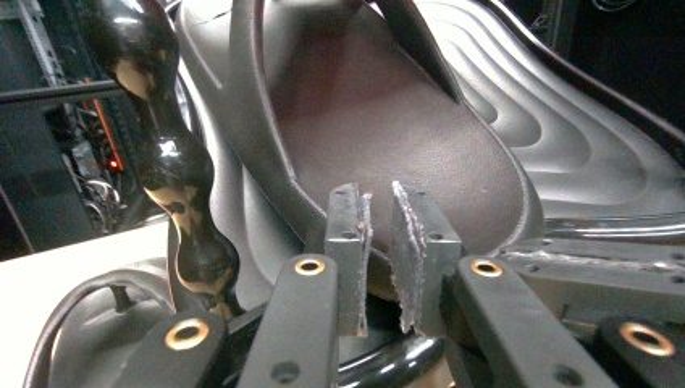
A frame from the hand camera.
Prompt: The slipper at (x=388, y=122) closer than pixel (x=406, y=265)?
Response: nope

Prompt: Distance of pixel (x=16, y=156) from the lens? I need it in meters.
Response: about 1.09 meters

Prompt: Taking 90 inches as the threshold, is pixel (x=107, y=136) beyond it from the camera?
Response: nope

